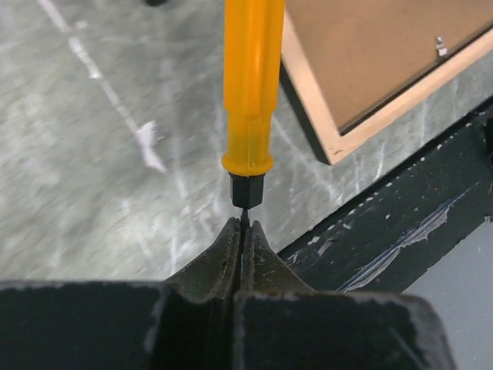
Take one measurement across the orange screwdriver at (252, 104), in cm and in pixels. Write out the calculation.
Real size ≈ 1.7 cm
Endpoints: (224, 103), (276, 105)
Size in pixels = √((276 - 224)² + (105 - 103)²) = 52 px
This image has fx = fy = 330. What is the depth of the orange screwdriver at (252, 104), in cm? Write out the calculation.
Depth = focal length × real size / size in pixels = 330 × 1.7 / 52 = 10.8 cm
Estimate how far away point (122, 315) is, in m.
0.03
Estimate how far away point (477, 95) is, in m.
0.30
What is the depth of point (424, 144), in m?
0.29
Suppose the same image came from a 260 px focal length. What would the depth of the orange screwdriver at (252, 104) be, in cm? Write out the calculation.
Depth = focal length × real size / size in pixels = 260 × 1.7 / 52 = 8.5 cm
